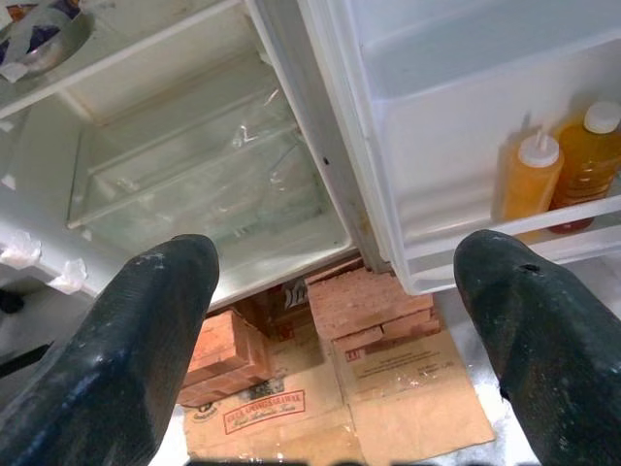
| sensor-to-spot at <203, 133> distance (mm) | 686 |
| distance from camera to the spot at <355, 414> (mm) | 780 |
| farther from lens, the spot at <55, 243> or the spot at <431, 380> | spot at <431, 380> |
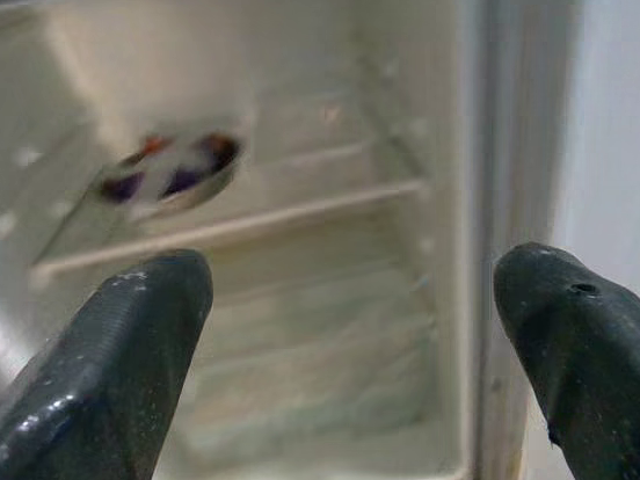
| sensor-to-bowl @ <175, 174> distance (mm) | 489 |
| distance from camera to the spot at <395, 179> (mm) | 463 |
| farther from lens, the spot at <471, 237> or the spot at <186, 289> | spot at <471, 237> |
